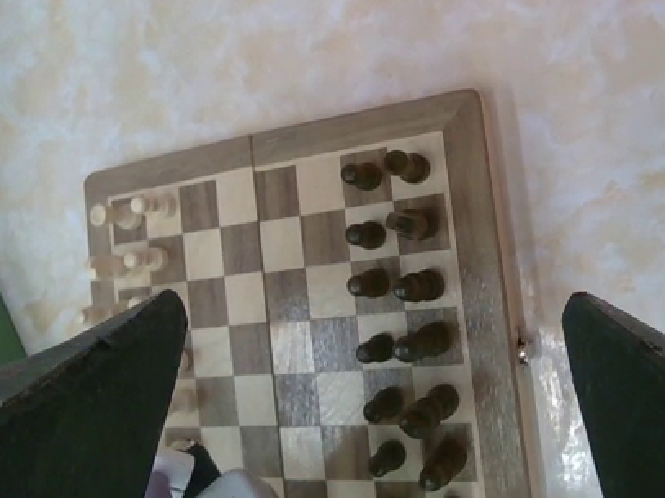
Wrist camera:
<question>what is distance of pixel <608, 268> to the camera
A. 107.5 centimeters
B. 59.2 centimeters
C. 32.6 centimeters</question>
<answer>C.</answer>
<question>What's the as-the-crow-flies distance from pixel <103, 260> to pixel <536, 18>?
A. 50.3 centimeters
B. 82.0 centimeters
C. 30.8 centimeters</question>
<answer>C.</answer>
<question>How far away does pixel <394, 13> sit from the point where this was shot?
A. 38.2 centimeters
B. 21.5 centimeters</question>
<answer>A.</answer>
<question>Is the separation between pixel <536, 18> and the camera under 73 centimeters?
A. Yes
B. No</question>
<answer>A.</answer>
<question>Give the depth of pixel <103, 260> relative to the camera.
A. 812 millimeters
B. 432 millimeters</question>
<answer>B.</answer>
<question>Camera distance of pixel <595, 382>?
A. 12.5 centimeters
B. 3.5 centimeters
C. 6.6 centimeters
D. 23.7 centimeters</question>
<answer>A.</answer>
